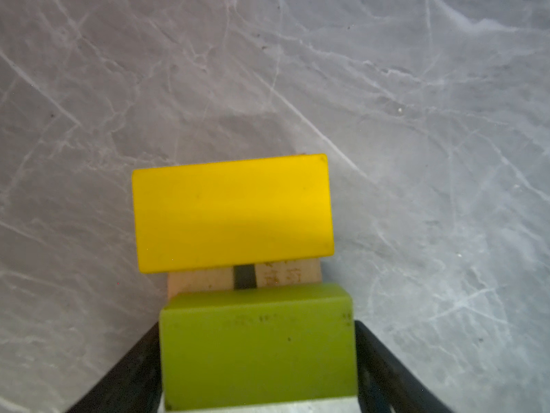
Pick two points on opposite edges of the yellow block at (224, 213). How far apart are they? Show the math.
Physical span ≈ 6.0 cm
Opposite edges: (135, 222), (330, 204)
Span in the image = √((330 - 135)² + (222 - 204)²) = 196 px
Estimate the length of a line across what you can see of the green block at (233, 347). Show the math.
Physical span ≈ 5.9 cm
Opposite edges: (161, 353), (354, 339)
Span in the image = √((354 - 161)² + (353 - 339)²) = 194 px
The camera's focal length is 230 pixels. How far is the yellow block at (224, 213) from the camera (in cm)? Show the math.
Depth = focal length · physical span / span in the image = 230 · 6.0 / 196 = 7.0 cm
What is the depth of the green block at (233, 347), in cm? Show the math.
Depth = focal length · physical span / span in the image = 230 · 5.9 / 194 = 7.0 cm
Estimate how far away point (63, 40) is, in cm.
10.0
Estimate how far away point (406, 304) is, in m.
0.102
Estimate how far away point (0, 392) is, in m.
0.100
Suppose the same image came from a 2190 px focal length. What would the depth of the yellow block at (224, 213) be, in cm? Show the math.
Depth = focal length · physical span / span in the image = 2190 · 6.0 / 196 = 67.0 cm
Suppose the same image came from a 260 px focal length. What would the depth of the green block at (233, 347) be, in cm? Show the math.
Depth = focal length · physical span / span in the image = 260 · 5.9 / 194 = 7.9 cm
